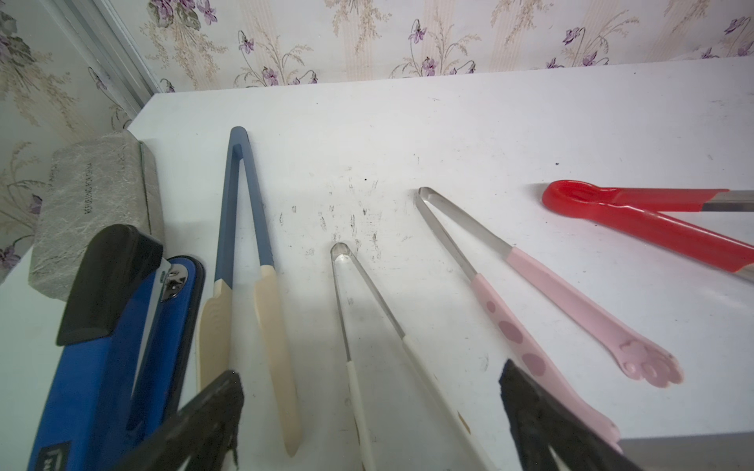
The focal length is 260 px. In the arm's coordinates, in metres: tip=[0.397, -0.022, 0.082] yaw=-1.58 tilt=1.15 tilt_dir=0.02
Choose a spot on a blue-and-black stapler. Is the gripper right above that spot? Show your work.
Blue-and-black stapler: pixel (129, 314)
Spot straight below the gripper: (381, 409)
Gap right in the picture ≈ -0.133 m
Gap up in the picture ≈ 0.036 m
Picture right, in the arm's axes = (cos(yaw), sin(yaw)) = (cos(-1.58), sin(-1.58)) = (-0.009, -1.000)
Picture up, in the arm's axes = (-sin(yaw), cos(yaw)) = (1.000, -0.009)
Move = gap right * picture right + gap up * picture up = -0.133 * (-0.009, -1.000) + 0.036 * (1.000, -0.009) = (0.037, 0.133) m
New position = tip + move = (0.397, -0.022) + (0.037, 0.133) = (0.434, 0.111) m
Length of the move = sqrt(0.037^2 + 0.133^2) = 0.138 m
Lined up (within 0.02 m)? 0.138 >= 0.02, so no
